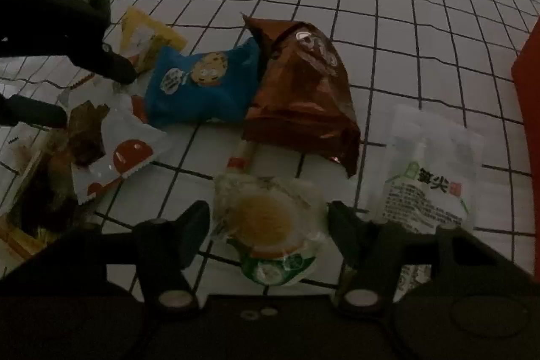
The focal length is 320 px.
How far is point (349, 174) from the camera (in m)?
0.186
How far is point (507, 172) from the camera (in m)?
0.177
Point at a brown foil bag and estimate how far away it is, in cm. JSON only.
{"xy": [301, 108], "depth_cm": 16.2}
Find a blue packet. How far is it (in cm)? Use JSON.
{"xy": [214, 85], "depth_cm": 19.5}
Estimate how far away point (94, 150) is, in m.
0.179
